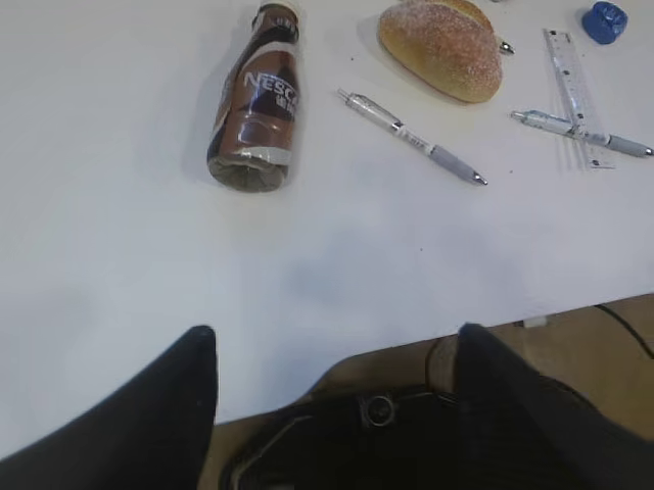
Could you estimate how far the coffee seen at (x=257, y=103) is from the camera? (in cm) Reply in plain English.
Looking through the camera, the coffee seen at (x=257, y=103) is about 34.4 cm away.

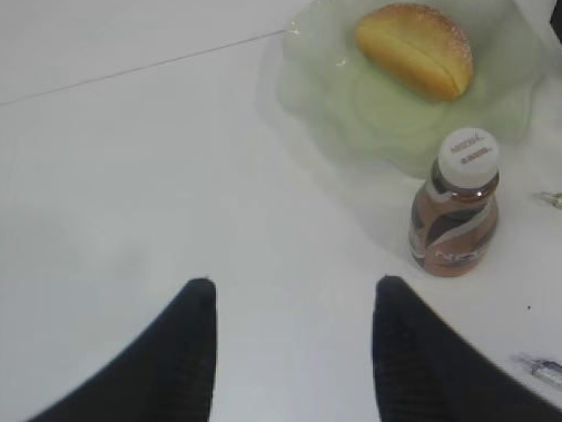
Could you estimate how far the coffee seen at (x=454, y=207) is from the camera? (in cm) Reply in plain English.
Looking through the camera, the coffee seen at (x=454, y=207) is about 32.7 cm away.

